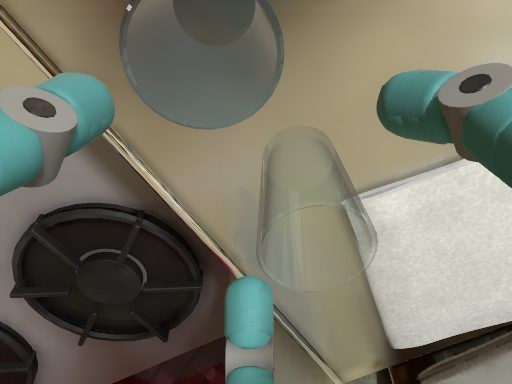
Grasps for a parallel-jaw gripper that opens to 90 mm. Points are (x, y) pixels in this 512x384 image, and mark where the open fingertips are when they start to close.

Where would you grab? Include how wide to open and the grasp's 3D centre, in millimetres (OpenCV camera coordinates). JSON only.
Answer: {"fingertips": [[114, 234], [141, 245]], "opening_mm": 30, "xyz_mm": [-134, 51, 467]}

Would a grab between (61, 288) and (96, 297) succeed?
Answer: No

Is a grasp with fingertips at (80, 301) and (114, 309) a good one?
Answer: Yes

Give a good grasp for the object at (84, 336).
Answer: [[80, 312], [103, 319]]

